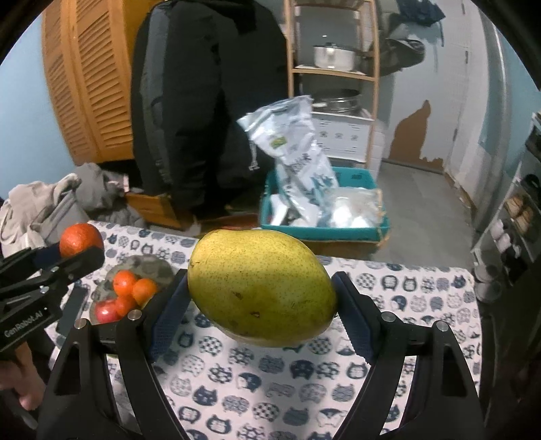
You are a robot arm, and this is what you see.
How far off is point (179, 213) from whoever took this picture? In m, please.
0.942 m

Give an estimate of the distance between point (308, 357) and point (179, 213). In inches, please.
33.3 in

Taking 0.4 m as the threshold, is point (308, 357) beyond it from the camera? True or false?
False

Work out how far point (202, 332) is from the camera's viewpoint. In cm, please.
31.3 cm

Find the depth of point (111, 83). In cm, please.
50.2 cm

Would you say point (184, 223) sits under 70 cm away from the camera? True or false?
False

